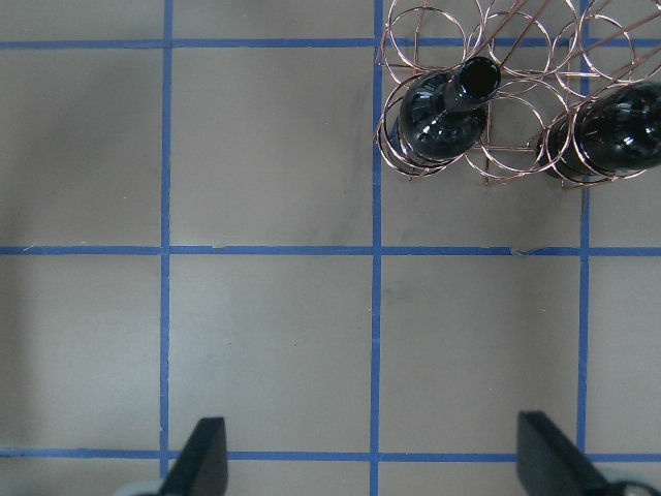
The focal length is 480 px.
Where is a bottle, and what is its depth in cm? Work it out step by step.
Pixel: (618, 126)
Edges: (598, 99), (614, 176)
Apparent span = sqrt((614 - 598)**2 + (176 - 99)**2) = 79 px
Physical span ~ 6.9 cm
Depth = focal length * physical span / apparent span = 480 * 6.9 / 79 = 41.9 cm
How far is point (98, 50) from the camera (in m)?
0.549
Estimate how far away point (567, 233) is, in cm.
54.6
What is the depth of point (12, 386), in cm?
55.6
